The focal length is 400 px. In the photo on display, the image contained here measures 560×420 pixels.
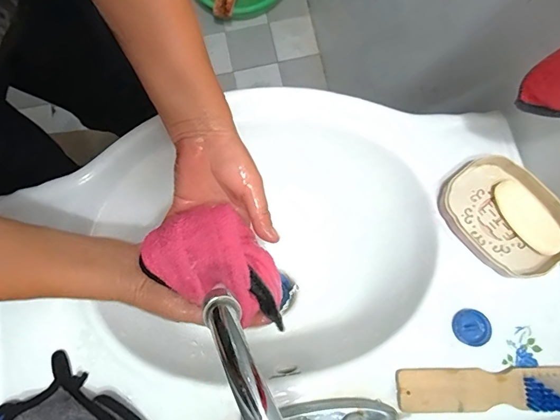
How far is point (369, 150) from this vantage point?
488 mm

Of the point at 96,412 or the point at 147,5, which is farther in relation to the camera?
the point at 96,412

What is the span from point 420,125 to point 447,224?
120 mm

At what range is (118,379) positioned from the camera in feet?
1.350

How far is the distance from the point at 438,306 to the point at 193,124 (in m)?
0.320

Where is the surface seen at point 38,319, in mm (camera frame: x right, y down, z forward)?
(-255, 115, 414)

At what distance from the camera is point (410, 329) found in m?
0.445

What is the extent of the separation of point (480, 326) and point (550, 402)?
8.8 cm

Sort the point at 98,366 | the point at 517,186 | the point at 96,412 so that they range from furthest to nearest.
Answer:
the point at 517,186
the point at 98,366
the point at 96,412

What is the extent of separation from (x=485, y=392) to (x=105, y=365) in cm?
38.8

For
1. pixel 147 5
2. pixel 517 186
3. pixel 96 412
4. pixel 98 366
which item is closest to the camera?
pixel 147 5

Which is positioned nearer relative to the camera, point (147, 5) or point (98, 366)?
point (147, 5)

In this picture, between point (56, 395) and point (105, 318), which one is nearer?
point (56, 395)

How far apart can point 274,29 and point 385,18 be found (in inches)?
15.38

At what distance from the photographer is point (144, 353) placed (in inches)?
16.87

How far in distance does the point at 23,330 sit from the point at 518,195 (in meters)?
0.550

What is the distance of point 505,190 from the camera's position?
1.509ft

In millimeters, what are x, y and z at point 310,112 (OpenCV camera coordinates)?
(37, -120, 502)

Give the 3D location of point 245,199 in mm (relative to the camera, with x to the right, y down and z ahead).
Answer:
(-32, -10, 367)

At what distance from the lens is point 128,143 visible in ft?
1.585

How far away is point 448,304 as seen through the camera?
17.47 inches

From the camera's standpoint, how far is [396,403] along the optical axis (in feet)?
1.362

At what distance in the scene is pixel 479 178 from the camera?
46.2 cm
